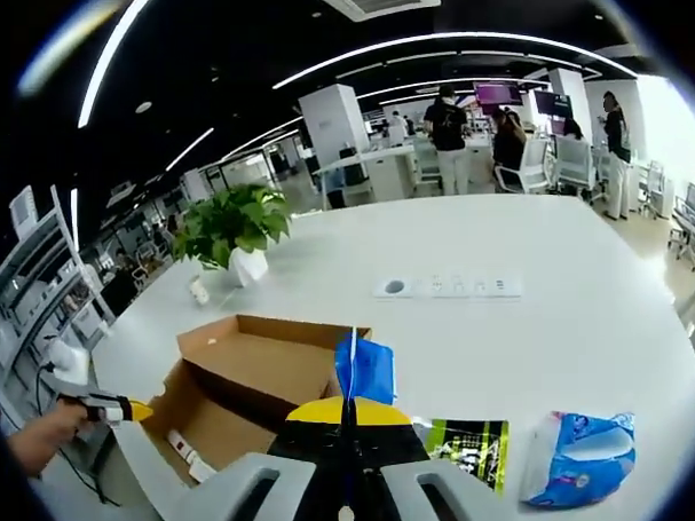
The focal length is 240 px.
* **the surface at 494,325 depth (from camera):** 31.9 cm.
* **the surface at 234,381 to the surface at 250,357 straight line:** 8.3 cm.
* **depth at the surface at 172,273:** 123.6 cm.
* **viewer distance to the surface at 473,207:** 72.7 cm.
